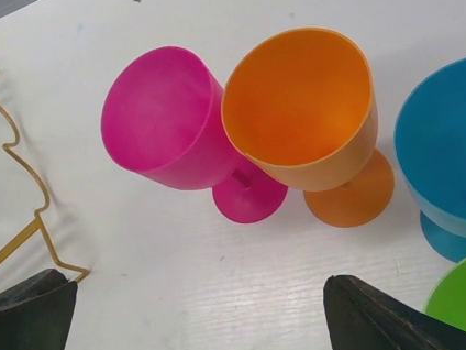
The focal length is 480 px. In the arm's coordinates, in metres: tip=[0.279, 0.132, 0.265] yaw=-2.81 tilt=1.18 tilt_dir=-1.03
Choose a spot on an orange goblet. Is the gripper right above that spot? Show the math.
Orange goblet: pixel (297, 101)
Spot straight below the gripper: (348, 323)
Offset right in the picture: about -0.003 m
Offset up in the picture: about 0.136 m
Picture right, in the arm's axes = (cos(yaw), sin(yaw)) = (cos(-2.81), sin(-2.81)) = (-0.946, -0.326)
Picture up, in the arm's axes = (-sin(yaw), cos(yaw)) = (0.326, -0.946)
Move = offset right * picture right + offset up * picture up = -0.003 * (-0.946, -0.326) + 0.136 * (0.326, -0.946) = (0.047, -0.128) m
Goal = tip + move = (0.279, 0.132) + (0.047, -0.128) = (0.326, 0.004) m
Distance to move = sqrt(0.047^2 + (-0.128)^2) = 0.136 m
Lined up (within 0.02 m)? 0.136 >= 0.02, so no
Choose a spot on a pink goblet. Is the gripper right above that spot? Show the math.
Pink goblet: pixel (165, 140)
Spot straight below the gripper: (348, 323)
Offset right in the picture: about -0.103 m
Offset up in the picture: about 0.128 m
Picture right, in the arm's axes = (cos(yaw), sin(yaw)) = (cos(-2.81), sin(-2.81)) = (-0.946, -0.326)
Picture up, in the arm's axes = (-sin(yaw), cos(yaw)) = (0.326, -0.946)
Move = offset right * picture right + offset up * picture up = -0.103 * (-0.946, -0.326) + 0.128 * (0.326, -0.946) = (0.139, -0.088) m
Goal = tip + move = (0.279, 0.132) + (0.139, -0.088) = (0.418, 0.044) m
Distance to move = sqrt(0.139^2 + (-0.088)^2) = 0.165 m
Lined up (within 0.02 m)? 0.165 >= 0.02, so no
